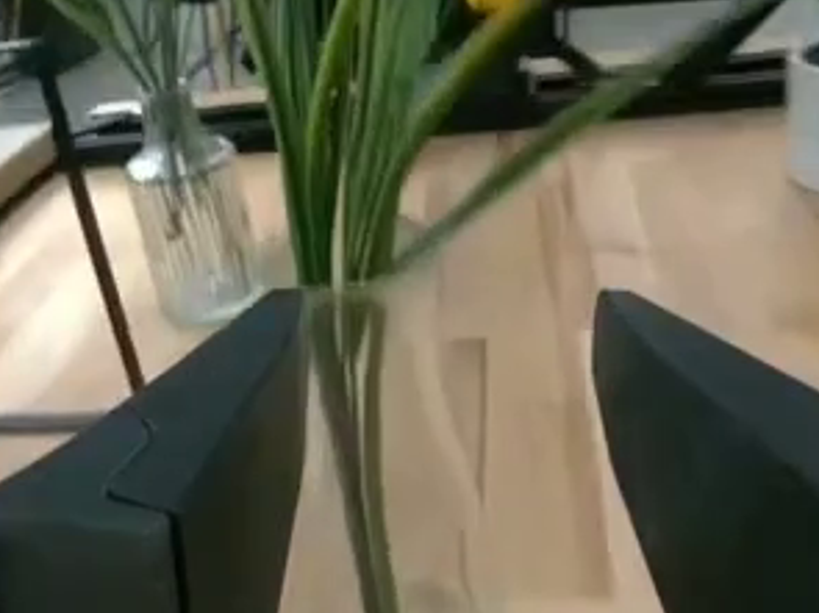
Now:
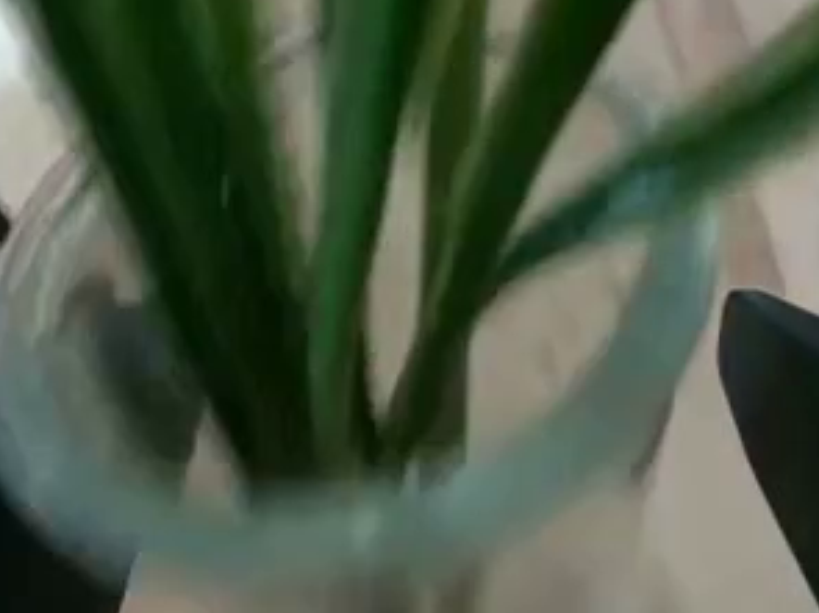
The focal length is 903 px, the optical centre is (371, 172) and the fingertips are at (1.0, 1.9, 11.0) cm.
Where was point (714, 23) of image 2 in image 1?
[583, 295]
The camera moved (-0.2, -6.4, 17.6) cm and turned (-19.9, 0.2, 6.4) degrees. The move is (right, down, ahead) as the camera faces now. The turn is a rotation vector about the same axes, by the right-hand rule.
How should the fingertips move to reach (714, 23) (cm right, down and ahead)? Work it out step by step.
Match in image 1: (583, 295)
Lens distortion: small
Corrected for the turn = (583, 295) rotated by (19.9, -0.2, -6.4) degrees = (578, -47)
Disparity in x = 578 − 714 = -136 px
Pixels from centre = 578 − 371 = 207 px
Depth = (focal length × move right − pixels from centre × move ahead) / disparity = (903 × (-0.2) − 207 × 17.6) / (-136) = (-180.6 − 3643.2) / (-136) = -3823.8 / (-136) = 28.1 cm
Right of the camera = (x − centre x) × depth / focal length = (714 − 371) × 28.1 / 903 = 10.7 cm
Down from the camera = (y − centre y) × depth / focal length = (23 − 172) × 28.1 / 903 = -4.6 cm
From the fingertips = (right, down, depth) − fingertips = (10.7, -4.6, 28.1) − (1.0, 1.9, 11.0) = (9.7, -6.5, 17.1) cm
Between the fingers? no
